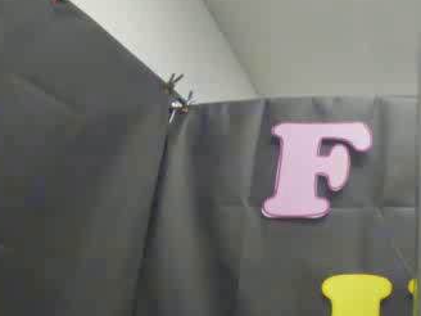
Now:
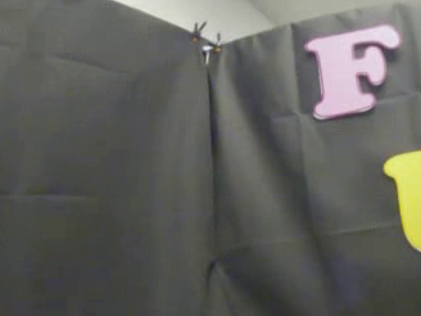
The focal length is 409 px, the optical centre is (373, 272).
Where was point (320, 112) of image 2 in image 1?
[268, 209]
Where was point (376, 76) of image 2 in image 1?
[337, 180]
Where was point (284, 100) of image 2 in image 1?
[235, 186]
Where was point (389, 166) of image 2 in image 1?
[328, 285]
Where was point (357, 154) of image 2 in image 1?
[297, 264]
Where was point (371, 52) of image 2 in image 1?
[338, 151]
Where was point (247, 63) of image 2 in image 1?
[209, 134]
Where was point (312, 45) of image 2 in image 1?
[279, 130]
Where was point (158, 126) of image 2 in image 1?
[101, 184]
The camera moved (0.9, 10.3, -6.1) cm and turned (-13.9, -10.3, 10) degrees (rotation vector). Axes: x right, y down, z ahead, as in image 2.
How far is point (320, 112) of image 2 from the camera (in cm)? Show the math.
Match in image 1: (268, 209)
Lens distortion: too large to triangulate
Estimated depth: about 108.2 cm
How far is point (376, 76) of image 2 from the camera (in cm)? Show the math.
Match in image 1: (337, 180)
Lens distortion: too large to triangulate
Estimated depth: about 103.3 cm
